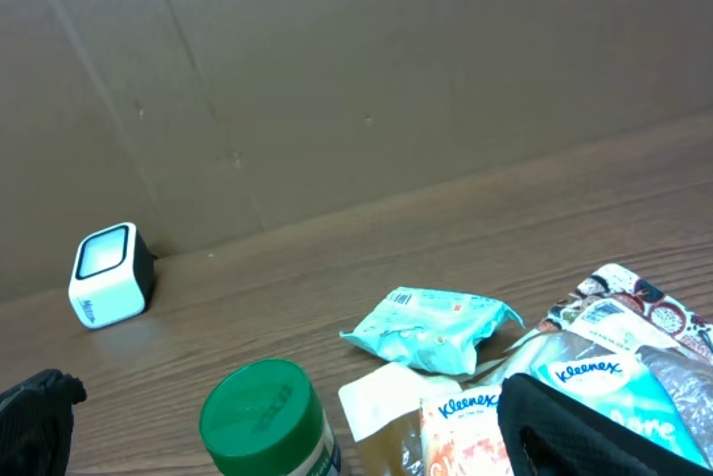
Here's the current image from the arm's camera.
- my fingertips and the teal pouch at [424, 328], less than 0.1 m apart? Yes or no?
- No.
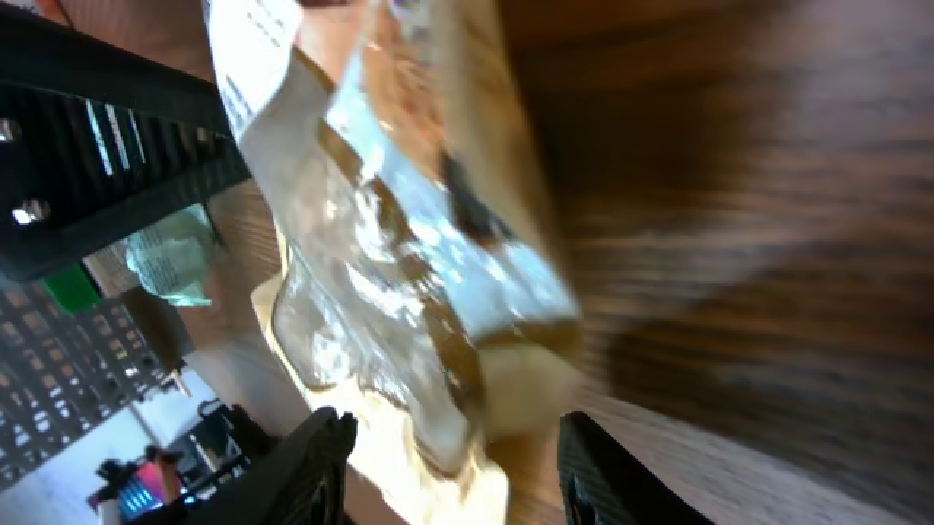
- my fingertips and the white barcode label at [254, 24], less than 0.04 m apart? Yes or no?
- No.
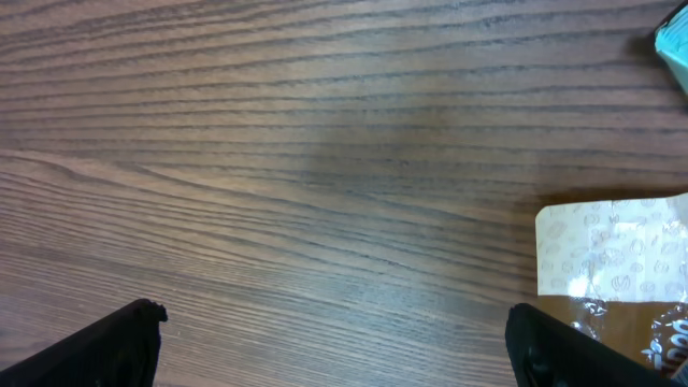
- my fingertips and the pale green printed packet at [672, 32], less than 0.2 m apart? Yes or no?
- Yes.
